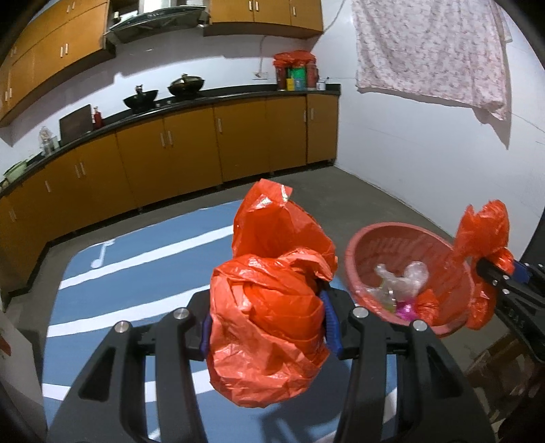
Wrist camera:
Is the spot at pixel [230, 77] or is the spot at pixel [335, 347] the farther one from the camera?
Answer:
the spot at pixel [230, 77]
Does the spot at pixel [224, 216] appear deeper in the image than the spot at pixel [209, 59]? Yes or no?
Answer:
no
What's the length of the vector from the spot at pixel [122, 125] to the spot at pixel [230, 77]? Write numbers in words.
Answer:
one hundred sixteen centimetres
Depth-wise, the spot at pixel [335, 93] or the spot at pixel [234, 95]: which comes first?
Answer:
the spot at pixel [234, 95]
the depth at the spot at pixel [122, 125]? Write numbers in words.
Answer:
one hundred nine centimetres
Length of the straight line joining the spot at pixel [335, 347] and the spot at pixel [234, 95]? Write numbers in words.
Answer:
one hundred sixty-five centimetres
